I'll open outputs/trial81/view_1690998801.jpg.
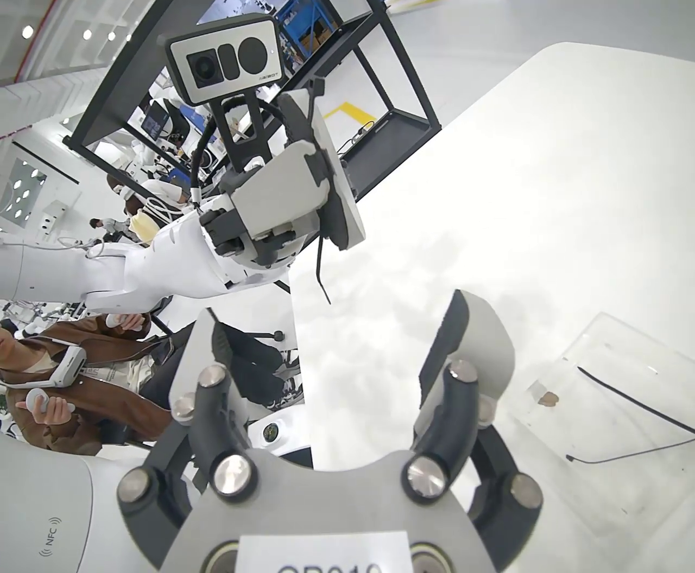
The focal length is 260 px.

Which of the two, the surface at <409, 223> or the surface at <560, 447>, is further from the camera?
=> From the camera's viewpoint, the farther of the surface at <409, 223> and the surface at <560, 447> is the surface at <409, 223>.
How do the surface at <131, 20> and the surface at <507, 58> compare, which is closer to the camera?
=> Comparing the surface at <131, 20> and the surface at <507, 58>, the smaller distance from the camera belongs to the surface at <507, 58>.
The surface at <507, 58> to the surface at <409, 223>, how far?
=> Measured in 3D, the distance from the surface at <507, 58> to the surface at <409, 223> is 6.0 feet.
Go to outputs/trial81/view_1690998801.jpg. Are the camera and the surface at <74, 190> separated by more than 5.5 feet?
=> yes
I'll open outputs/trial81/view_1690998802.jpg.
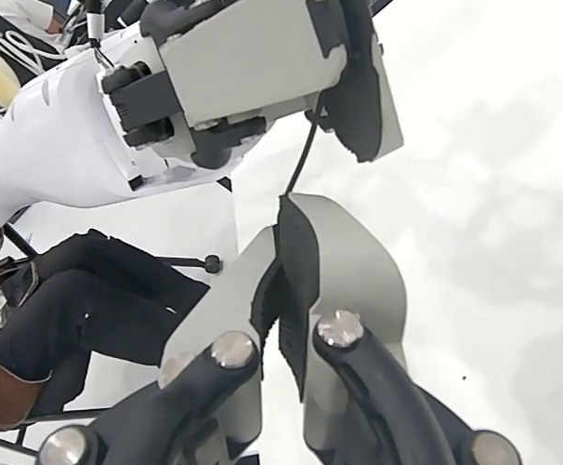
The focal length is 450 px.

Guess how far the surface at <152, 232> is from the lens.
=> Along the camera's viewing axis, the surface at <152, 232> is 5.8 feet out.
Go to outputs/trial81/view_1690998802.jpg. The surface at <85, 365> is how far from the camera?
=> Along the camera's viewing axis, the surface at <85, 365> is 3.3 feet out.
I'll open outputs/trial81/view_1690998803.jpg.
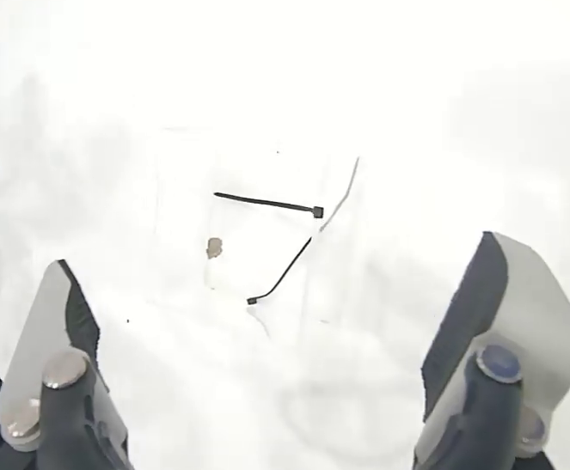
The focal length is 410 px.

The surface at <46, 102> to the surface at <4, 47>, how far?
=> The vector from the surface at <46, 102> to the surface at <4, 47> has a length of 0.3 feet.
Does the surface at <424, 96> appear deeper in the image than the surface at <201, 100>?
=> no
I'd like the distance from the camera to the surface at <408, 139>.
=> The range from the camera to the surface at <408, 139> is 0.6 feet.
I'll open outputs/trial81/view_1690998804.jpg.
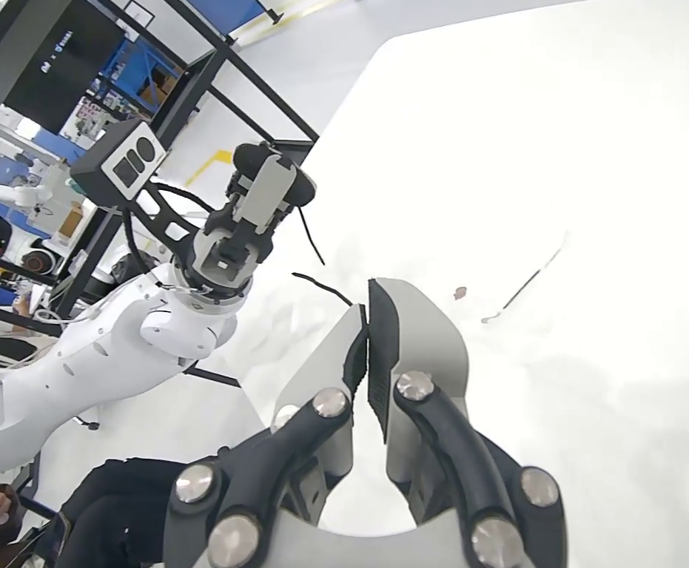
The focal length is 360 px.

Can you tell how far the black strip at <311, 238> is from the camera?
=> The black strip at <311, 238> sits 1.7 feet from the camera.
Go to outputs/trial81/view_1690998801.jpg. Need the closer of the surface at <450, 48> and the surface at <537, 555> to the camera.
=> Looking at the surface at <450, 48> and the surface at <537, 555>, the camera sits closer to the surface at <537, 555>.
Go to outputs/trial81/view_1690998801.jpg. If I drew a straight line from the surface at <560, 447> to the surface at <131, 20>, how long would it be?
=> A string stretched from the surface at <560, 447> to the surface at <131, 20> would measure 20.8 feet.
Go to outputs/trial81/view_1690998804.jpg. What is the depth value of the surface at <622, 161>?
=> The scene depth at the surface at <622, 161> is 0.9 feet.
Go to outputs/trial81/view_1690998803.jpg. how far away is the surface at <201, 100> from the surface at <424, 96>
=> Between the surface at <424, 96> and the surface at <201, 100>, the distance is 0.4 feet.
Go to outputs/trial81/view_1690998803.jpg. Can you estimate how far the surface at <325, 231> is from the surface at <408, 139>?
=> As the crow flies, the surface at <408, 139> to the surface at <325, 231> is 0.2 feet.
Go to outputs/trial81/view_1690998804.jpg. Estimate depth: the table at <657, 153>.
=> Relative to the camera, the table at <657, 153> sits at a depth of 0.8 feet.
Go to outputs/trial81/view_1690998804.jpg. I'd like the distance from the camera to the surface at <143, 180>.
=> Along the camera's viewing axis, the surface at <143, 180> is 0.9 feet out.
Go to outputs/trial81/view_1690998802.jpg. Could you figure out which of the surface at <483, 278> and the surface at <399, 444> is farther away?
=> Ranking the surface at <483, 278> and the surface at <399, 444> by depth, the farther comes out as the surface at <483, 278>.
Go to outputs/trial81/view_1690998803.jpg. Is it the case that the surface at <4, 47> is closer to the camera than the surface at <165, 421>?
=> no
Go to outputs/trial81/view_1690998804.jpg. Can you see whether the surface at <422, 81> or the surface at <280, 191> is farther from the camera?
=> When the surface at <422, 81> and the surface at <280, 191> are compared by camera distance, the farther is the surface at <422, 81>.
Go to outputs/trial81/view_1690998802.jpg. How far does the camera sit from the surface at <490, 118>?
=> The camera is separated from the surface at <490, 118> by 1.0 feet.
